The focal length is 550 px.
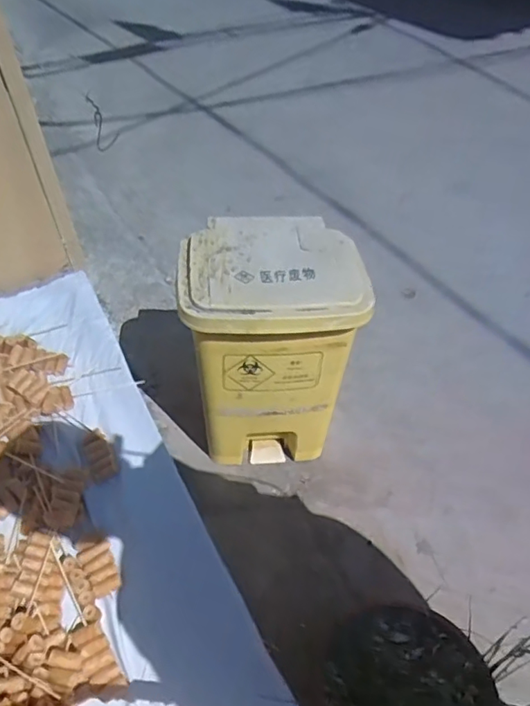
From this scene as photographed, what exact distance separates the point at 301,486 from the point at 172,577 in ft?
1.724

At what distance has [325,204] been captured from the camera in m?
2.171

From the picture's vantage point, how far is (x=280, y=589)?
41.74 inches

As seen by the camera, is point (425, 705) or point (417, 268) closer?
point (425, 705)

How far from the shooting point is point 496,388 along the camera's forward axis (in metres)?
1.539

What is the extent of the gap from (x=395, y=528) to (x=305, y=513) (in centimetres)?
20.2

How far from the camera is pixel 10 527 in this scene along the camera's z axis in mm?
821

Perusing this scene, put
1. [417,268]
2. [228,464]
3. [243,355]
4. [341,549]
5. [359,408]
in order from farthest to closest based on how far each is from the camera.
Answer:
[417,268] → [359,408] → [228,464] → [341,549] → [243,355]

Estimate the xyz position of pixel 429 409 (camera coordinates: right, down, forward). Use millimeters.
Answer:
(438, 154, 1466)

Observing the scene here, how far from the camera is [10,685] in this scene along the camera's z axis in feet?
2.030

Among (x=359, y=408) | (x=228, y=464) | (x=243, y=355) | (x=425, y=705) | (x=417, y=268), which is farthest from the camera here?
(x=417, y=268)

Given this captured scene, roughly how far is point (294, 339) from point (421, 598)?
57.9cm

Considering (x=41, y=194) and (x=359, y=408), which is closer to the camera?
(x=41, y=194)

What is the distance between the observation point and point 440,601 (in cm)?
108.9

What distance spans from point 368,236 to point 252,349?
114.3 cm

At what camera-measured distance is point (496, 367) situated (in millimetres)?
1599

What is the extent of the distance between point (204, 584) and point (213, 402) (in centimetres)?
41.8

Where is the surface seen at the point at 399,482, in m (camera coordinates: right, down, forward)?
(0.319, 0.309, 1.294)

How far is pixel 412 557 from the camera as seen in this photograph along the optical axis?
3.761 ft

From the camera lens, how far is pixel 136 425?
93.1 centimetres

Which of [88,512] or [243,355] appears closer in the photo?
[88,512]

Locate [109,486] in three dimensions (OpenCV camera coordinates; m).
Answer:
(-0.243, 0.212, 0.857)

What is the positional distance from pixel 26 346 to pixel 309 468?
2.208ft
